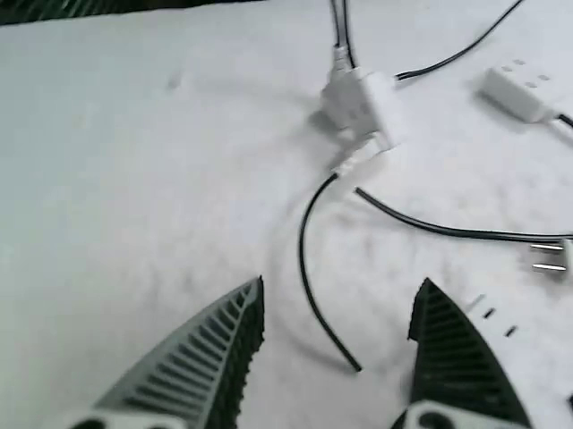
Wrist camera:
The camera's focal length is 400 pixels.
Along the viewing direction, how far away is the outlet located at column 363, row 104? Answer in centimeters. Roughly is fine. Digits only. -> 26
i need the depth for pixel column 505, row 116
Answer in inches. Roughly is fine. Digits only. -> 11
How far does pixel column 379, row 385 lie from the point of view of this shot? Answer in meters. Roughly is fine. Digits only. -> 0.20
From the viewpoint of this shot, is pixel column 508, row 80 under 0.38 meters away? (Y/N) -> Y
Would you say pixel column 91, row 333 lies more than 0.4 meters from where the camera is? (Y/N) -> N
